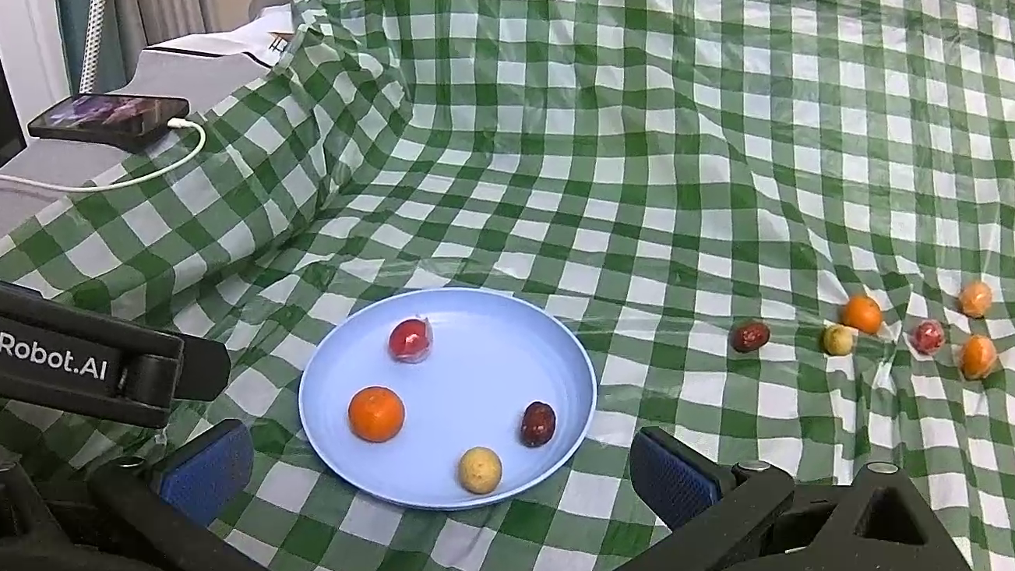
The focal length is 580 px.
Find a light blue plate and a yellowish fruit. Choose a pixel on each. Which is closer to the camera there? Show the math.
Light blue plate: pixel (510, 323), depth ≈ 45.2 cm
Yellowish fruit: pixel (481, 469), depth ≈ 33.6 cm
Depths: 33.6 < 45.2
Answer: yellowish fruit
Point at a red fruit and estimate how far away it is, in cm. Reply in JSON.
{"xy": [410, 339], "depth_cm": 42.8}
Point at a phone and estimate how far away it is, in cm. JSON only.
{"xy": [109, 118], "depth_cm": 43.7}
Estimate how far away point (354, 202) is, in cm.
62.3
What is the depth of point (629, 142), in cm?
60.7
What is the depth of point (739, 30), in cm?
57.5
